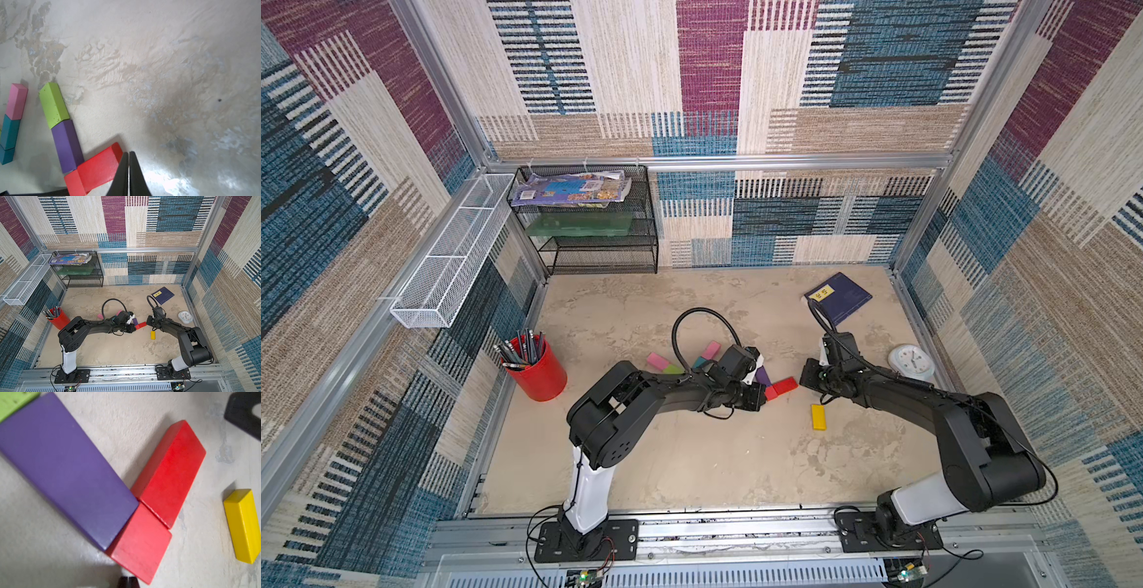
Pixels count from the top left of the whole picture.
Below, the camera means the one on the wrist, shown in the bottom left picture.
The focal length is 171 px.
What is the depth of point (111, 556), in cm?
7.7
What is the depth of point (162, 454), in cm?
10.3
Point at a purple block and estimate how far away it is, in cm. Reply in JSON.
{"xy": [62, 467], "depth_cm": 6.7}
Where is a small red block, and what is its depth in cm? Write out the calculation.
Position in the image: (139, 544)
Edge pixels: (126, 569), (160, 522)
Apparent size = sqrt((160 - 126)^2 + (569 - 522)^2) = 58 px
True size ≈ 2.9 cm
Distance = focal length * true size / apparent size = 171 * 2.9 / 58 = 8.5 cm
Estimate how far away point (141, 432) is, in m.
0.108
